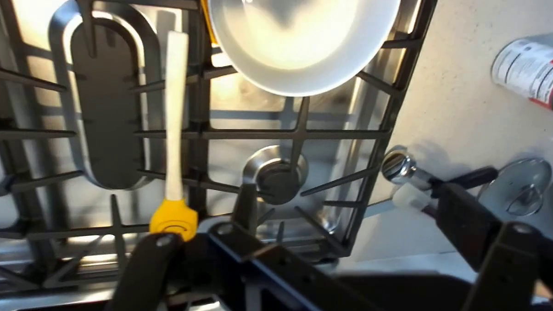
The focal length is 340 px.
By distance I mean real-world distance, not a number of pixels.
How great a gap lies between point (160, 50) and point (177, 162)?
134 mm

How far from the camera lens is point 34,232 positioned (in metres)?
0.453

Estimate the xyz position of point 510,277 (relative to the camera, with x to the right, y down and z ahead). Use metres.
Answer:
(0.059, 0.031, 0.084)

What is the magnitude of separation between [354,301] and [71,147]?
452 mm

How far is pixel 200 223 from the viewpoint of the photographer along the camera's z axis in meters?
0.512

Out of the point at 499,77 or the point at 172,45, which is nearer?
the point at 172,45

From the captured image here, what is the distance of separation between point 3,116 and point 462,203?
0.457m

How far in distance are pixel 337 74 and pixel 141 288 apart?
32.6 cm

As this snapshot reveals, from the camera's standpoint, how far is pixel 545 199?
725 millimetres

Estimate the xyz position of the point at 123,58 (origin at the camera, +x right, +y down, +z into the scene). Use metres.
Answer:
(-0.175, -0.111, 0.389)

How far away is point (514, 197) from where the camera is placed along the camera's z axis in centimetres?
69.4

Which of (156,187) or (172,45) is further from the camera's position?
(156,187)

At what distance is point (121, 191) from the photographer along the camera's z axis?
486mm

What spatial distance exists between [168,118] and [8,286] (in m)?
0.379

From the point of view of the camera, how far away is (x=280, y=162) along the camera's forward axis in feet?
1.730

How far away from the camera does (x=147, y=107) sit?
1.408ft

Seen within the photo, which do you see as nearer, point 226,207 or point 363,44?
point 363,44

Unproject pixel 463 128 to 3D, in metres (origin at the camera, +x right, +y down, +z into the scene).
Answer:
(0.324, -0.047, 0.578)

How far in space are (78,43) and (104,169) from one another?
162mm

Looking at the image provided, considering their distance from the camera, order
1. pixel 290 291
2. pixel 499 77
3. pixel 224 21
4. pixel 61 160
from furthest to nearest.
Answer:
1. pixel 499 77
2. pixel 61 160
3. pixel 224 21
4. pixel 290 291

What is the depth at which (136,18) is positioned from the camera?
0.376 meters

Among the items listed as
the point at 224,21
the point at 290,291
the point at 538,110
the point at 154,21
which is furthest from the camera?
the point at 538,110

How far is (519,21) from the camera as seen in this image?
0.489m
